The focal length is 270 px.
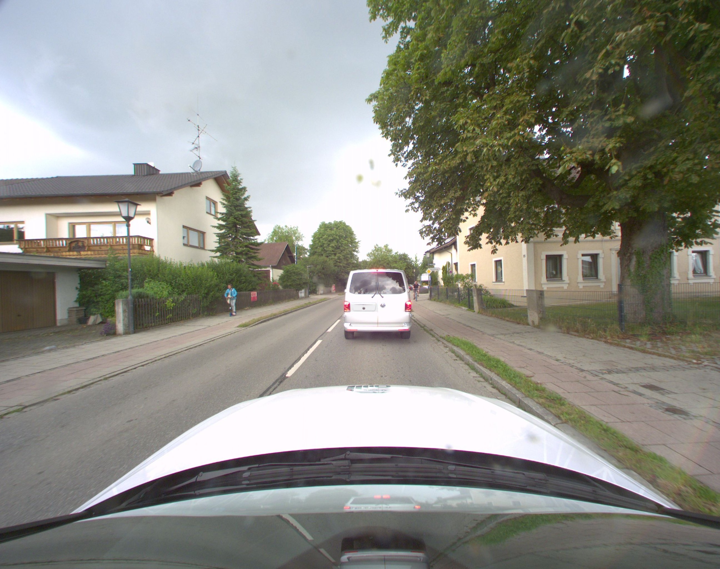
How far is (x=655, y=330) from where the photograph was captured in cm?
585

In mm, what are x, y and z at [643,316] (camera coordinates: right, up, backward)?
(6586, -781, -6369)

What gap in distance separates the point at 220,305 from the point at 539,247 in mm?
16922

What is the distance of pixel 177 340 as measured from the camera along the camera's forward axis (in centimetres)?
786

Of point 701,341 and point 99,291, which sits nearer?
point 701,341

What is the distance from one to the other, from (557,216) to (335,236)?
146 feet

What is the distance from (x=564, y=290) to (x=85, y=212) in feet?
89.0

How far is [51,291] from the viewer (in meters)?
11.4

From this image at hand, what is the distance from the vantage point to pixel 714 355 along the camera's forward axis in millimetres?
4286

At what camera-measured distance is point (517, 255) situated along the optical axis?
15.1m

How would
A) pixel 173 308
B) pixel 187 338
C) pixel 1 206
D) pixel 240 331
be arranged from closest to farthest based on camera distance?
pixel 187 338 < pixel 240 331 < pixel 173 308 < pixel 1 206

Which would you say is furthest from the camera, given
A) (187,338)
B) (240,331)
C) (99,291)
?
(99,291)

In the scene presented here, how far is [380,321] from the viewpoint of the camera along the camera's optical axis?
6922mm

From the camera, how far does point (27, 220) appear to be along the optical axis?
15.6m

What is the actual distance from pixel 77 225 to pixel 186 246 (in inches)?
230

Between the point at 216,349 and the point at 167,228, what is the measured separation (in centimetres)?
1374

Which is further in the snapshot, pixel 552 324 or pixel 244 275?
pixel 244 275

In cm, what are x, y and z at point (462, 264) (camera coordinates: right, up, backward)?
(825, 154, -2293)

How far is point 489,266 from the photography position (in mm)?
18248

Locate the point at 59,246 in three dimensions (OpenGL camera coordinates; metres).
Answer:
(-16.71, 1.98, -14.73)

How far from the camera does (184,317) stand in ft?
37.0

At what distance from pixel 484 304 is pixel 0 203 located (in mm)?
27908
